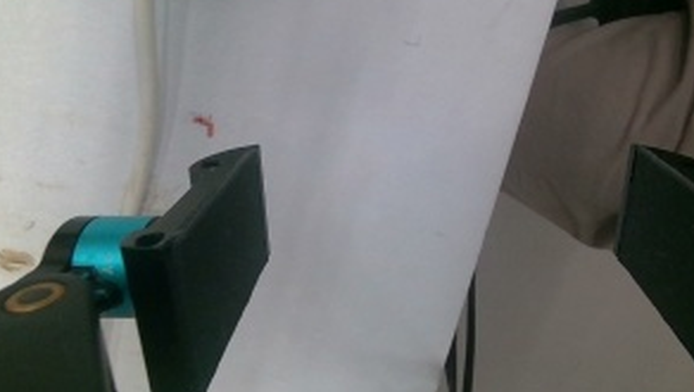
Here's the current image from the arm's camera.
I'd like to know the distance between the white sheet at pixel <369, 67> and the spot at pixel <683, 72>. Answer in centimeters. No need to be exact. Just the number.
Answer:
28
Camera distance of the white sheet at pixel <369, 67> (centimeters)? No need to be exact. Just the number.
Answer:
24
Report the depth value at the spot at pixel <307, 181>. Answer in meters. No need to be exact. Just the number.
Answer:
0.25
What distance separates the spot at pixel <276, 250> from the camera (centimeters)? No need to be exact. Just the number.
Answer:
26
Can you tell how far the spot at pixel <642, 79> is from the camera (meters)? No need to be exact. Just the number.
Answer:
0.37
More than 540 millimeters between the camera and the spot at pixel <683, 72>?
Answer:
No
